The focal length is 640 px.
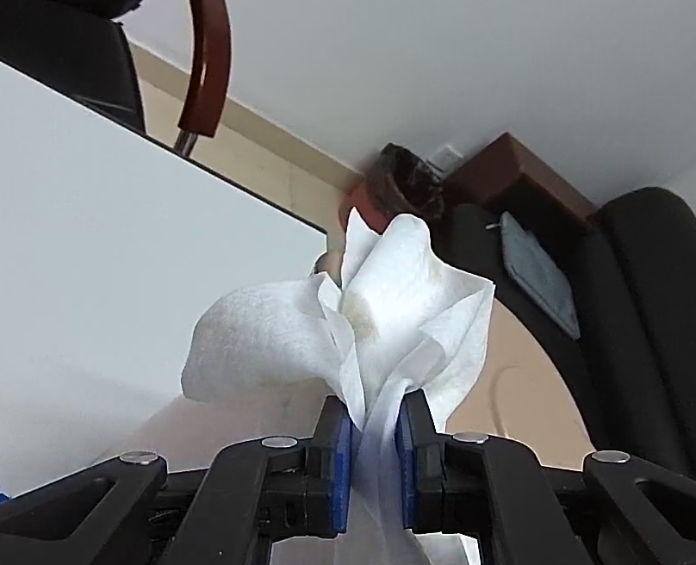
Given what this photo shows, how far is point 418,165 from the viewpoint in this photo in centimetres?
202.3

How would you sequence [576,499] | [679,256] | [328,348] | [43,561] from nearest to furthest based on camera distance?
[43,561] < [576,499] < [328,348] < [679,256]

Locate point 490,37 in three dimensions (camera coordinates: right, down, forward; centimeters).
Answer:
(40.1, -69.5, 172.1)

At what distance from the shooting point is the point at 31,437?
315 millimetres

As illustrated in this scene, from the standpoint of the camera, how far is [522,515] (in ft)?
0.255

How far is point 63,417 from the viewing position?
33.5 centimetres

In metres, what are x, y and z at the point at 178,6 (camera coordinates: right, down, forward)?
(-0.454, -0.723, 1.565)

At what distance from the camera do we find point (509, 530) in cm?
7.4

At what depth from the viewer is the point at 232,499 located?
0.084 meters

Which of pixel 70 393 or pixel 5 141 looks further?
pixel 5 141

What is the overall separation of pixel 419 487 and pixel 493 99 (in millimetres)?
1943

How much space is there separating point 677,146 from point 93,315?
2.242 meters

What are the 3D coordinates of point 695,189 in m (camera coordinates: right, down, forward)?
(1.283, -0.339, 2.140)

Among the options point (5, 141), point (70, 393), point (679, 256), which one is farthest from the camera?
point (679, 256)

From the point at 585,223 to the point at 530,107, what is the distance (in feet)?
1.405

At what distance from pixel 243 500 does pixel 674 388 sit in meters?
1.910

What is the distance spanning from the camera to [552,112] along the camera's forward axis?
1951 mm

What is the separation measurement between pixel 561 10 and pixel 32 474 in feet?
5.845

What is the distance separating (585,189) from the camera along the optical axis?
2.234 meters

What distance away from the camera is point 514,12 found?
165.7cm

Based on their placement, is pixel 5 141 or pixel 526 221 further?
pixel 526 221

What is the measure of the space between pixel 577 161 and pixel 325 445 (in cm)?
222.6

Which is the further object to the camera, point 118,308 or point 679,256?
point 679,256
